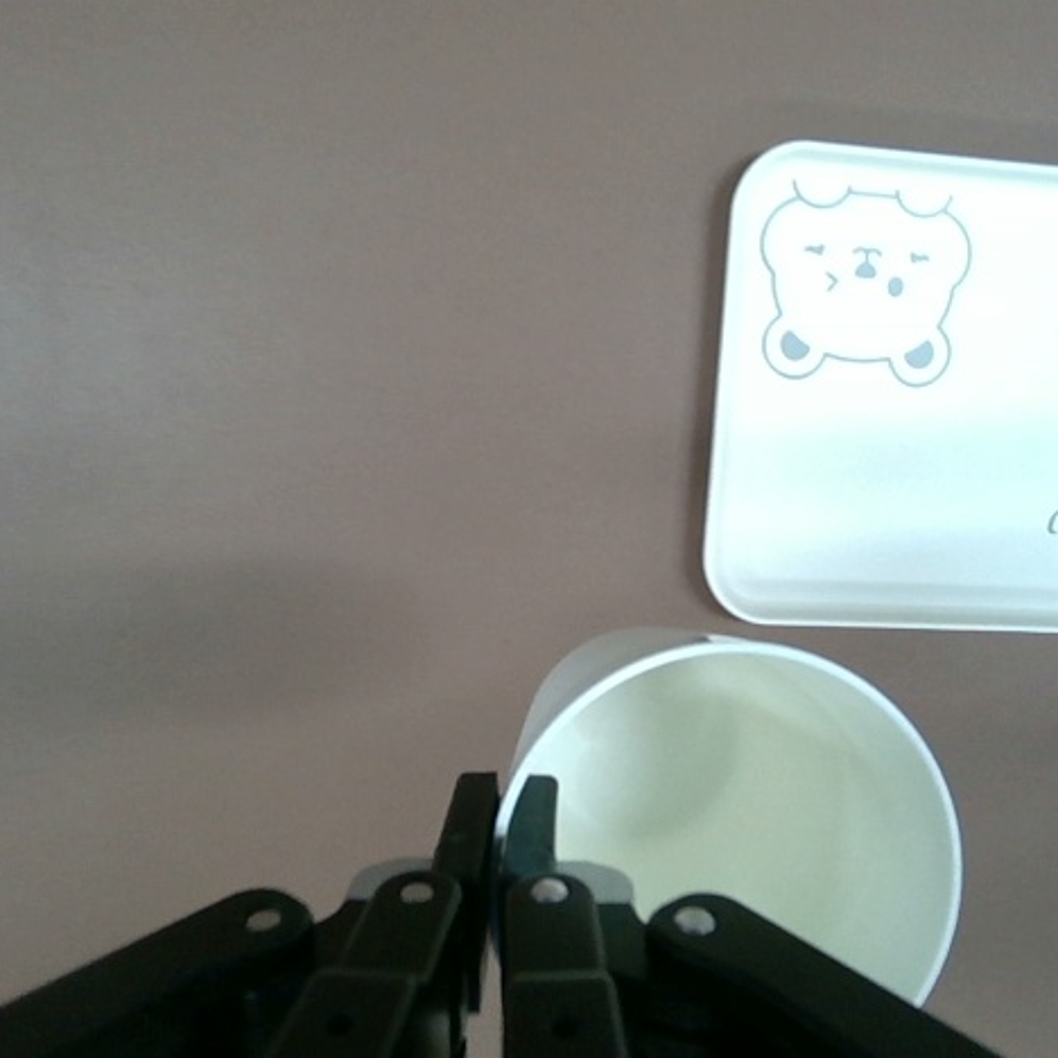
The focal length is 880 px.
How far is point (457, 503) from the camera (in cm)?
40.8
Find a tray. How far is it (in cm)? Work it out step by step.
Pixel: (995, 369)
Edges: (988, 627), (1002, 164)
Size in pixels = √((1002 − 988)² + (627 − 164)²) = 463 px
Physical size ≈ 22.3 cm
Depth = focal length × physical size / size in pixels = 880 × 22.3 / 463 = 42.4 cm
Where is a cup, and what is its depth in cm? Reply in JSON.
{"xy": [729, 765], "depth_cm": 21.3}
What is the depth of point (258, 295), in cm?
38.6
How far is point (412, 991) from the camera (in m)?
0.09
